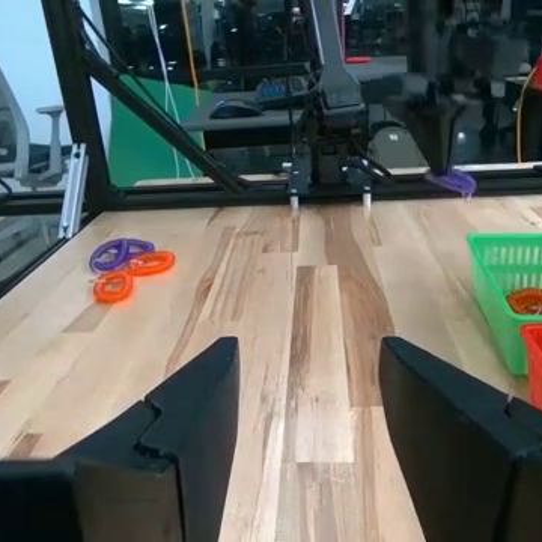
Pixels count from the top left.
### How far do I need to slide sideways to line up with the orange spring keychain at (530, 300) in inches? Use signs: + is right.
8.6

### I need the approach-axis distance from the fingertips to the orange spring keychain at (530, 300). (in inches)
11.3

